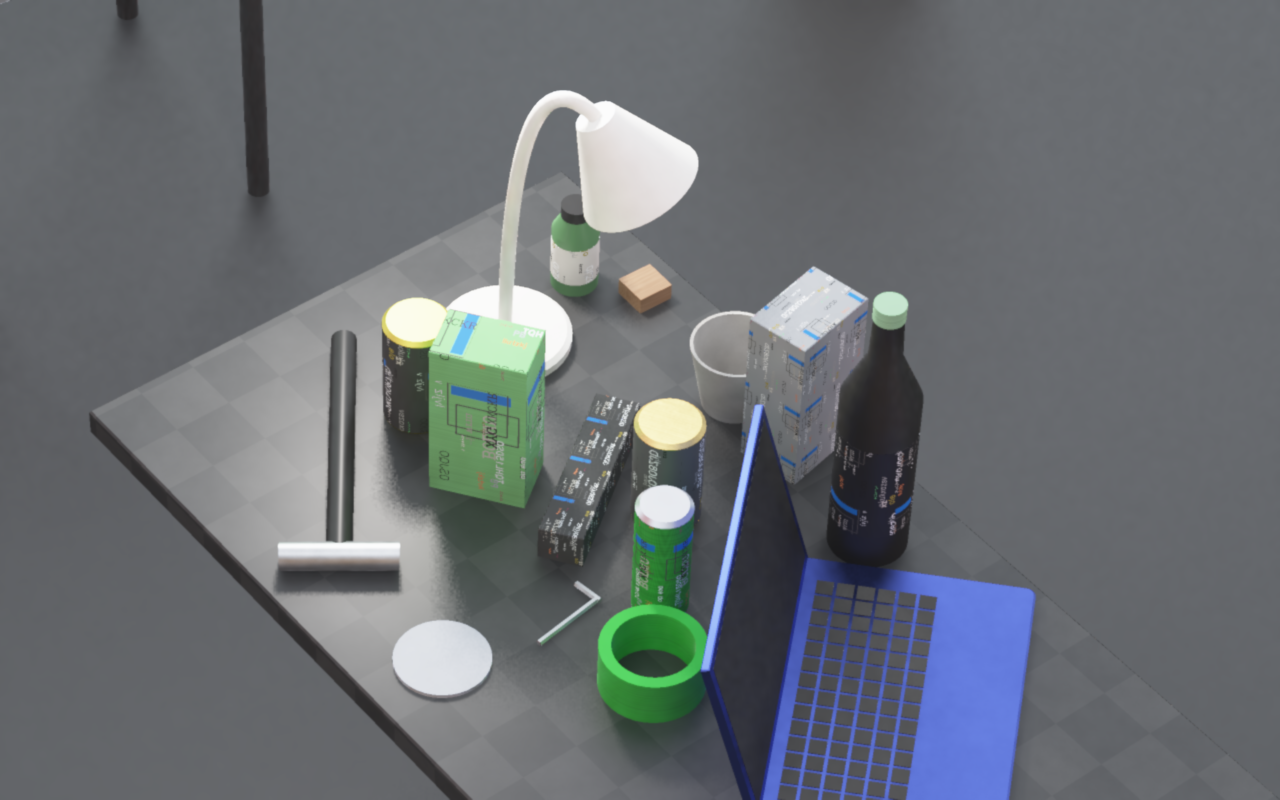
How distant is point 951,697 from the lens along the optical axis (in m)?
3.847

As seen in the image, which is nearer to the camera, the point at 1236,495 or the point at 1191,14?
the point at 1236,495

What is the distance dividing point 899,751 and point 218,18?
206.1 cm

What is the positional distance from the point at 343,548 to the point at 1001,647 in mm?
605

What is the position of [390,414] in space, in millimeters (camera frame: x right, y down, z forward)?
(-236, 14, 4067)

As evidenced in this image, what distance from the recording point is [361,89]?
5.448 meters

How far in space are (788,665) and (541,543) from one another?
26.2 cm

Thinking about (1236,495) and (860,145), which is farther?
(860,145)

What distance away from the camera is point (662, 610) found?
3861 mm

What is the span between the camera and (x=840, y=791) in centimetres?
376.6

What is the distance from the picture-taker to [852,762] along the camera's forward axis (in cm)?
378.9

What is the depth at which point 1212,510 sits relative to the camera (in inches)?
195.87

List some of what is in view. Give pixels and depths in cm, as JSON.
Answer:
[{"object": "laptop", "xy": [856, 664], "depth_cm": 387.0}, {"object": "bottle", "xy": [574, 250], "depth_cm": 417.0}]

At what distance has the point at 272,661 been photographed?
15.637 feet

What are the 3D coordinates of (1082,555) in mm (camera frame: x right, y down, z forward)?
(505, 178, 4918)

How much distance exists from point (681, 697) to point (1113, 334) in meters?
1.500

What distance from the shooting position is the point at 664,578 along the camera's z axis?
386.6cm

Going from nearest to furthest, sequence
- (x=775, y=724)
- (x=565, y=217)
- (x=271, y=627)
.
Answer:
(x=775, y=724), (x=565, y=217), (x=271, y=627)
